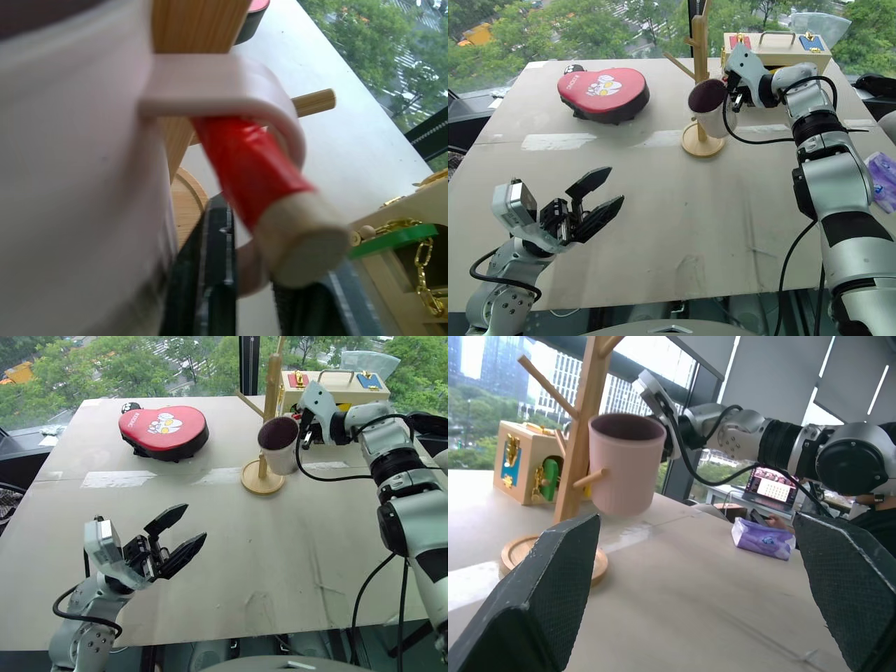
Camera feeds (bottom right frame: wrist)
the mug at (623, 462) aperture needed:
71mm.
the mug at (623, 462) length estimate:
111mm.
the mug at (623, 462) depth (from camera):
265mm.
